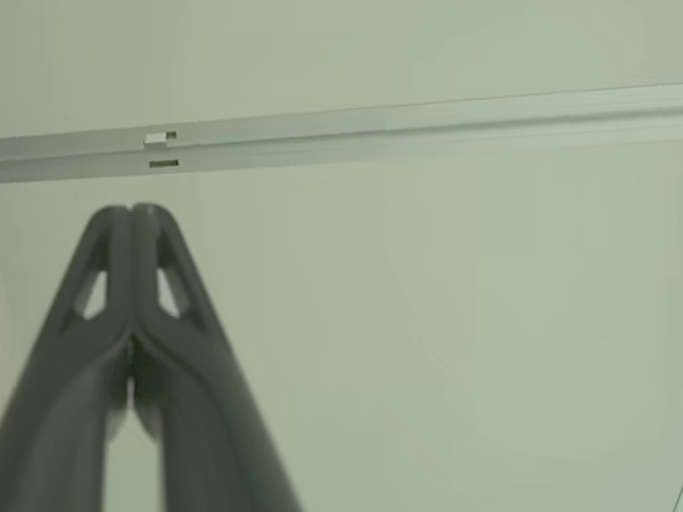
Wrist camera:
| depth of the surface at (595,367) | 110.1 centimeters |
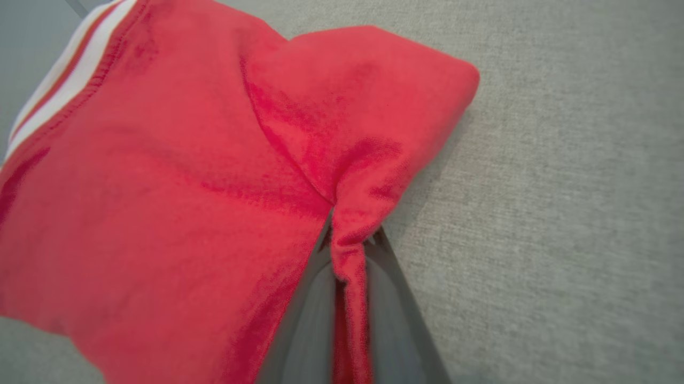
| depth of the surface at (536,277) | 8.2 centimeters |
